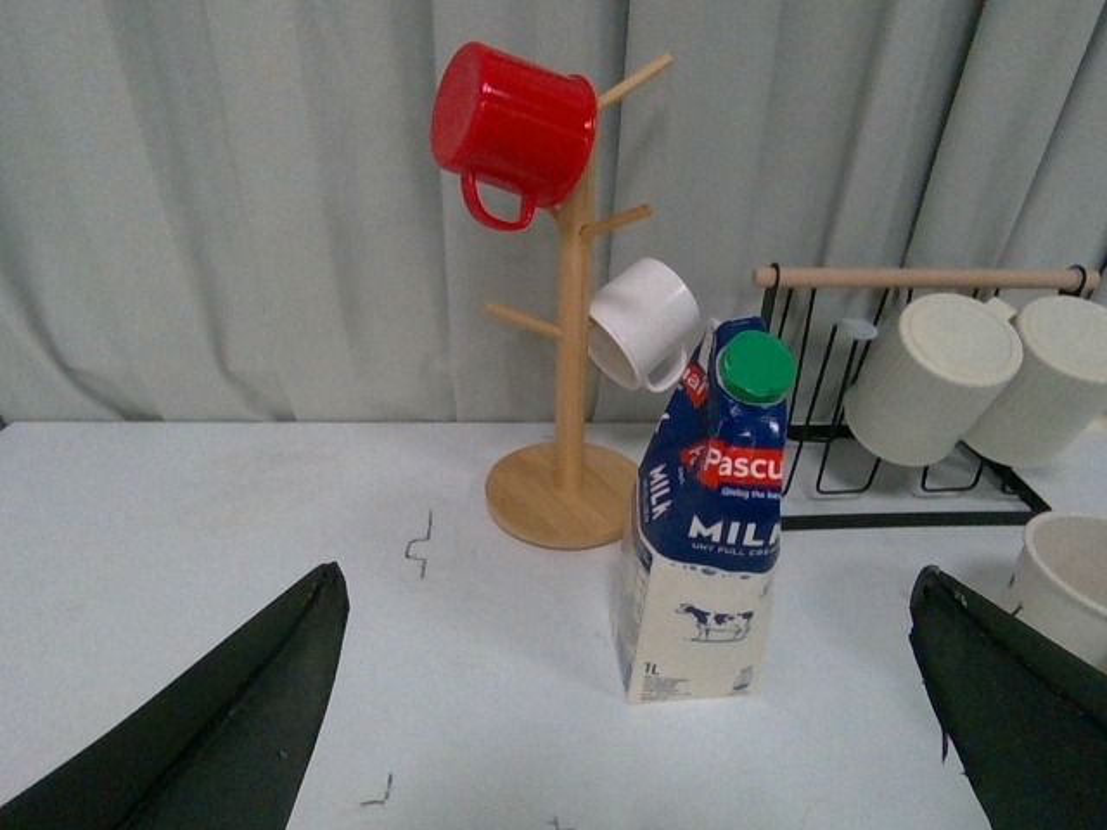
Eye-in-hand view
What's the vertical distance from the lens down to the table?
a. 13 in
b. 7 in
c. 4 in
a
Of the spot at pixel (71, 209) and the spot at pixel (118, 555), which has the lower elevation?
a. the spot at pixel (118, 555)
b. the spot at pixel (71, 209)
a
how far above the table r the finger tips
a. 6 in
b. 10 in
b
